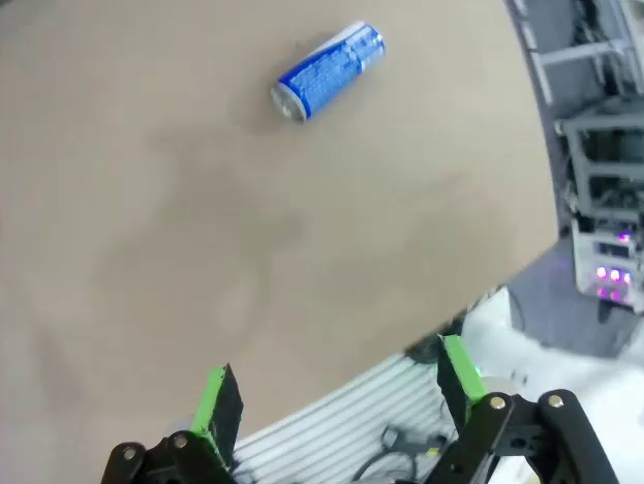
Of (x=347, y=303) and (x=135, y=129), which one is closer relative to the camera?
(x=135, y=129)

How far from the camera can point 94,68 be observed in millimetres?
304

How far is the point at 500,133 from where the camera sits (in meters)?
0.468

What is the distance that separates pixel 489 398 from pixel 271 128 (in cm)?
37.7

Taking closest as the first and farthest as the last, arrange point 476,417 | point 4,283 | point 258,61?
point 476,417
point 4,283
point 258,61

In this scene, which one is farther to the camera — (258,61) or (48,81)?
(258,61)

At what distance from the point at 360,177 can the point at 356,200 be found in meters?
0.028

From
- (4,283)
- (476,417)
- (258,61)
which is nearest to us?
(476,417)

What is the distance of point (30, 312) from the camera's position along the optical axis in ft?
0.973

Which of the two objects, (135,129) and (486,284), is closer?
(135,129)

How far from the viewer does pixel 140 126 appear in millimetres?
339

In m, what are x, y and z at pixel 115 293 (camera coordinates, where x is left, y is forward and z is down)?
(0.213, 0.344, 0.052)

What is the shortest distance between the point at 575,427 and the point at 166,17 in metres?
0.458

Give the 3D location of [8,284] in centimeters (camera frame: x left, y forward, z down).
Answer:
(31.7, 28.3, 4.2)

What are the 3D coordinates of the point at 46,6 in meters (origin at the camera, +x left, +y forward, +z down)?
(0.292, 0.260, -0.253)

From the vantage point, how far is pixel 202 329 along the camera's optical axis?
395 mm

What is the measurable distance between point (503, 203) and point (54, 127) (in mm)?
559

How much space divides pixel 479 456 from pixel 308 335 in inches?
15.55

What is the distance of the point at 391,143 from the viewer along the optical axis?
432mm

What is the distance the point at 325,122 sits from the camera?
42.4cm

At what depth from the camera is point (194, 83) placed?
14.24 inches

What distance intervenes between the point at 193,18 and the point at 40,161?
22.4cm

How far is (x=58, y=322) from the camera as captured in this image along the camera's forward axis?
1.029 feet
